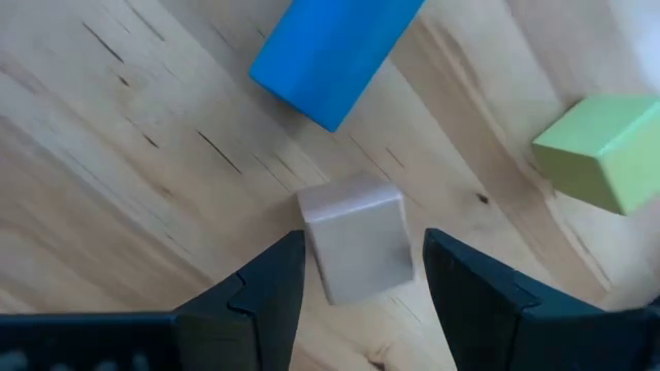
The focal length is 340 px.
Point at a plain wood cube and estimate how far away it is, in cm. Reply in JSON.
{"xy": [356, 242], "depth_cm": 9.9}
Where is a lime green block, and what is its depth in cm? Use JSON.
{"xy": [603, 149], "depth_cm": 10.9}
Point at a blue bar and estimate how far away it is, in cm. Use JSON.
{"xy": [335, 46], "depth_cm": 8.4}
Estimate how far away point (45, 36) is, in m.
0.094
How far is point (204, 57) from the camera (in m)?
0.103
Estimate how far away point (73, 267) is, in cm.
11.3
